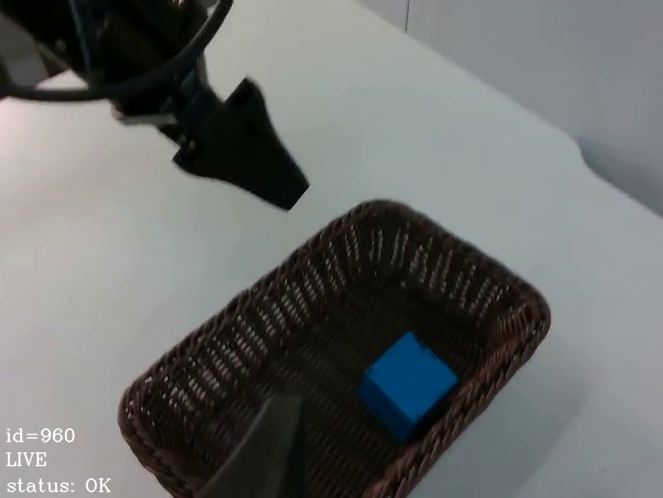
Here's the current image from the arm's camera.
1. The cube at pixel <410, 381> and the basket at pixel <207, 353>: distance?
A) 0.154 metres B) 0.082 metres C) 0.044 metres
A
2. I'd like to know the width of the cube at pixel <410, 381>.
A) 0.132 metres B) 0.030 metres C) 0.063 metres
C
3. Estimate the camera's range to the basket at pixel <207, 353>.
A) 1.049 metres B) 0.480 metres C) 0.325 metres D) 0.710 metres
B
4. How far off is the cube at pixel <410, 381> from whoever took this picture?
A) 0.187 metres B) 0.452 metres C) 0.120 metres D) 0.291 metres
B
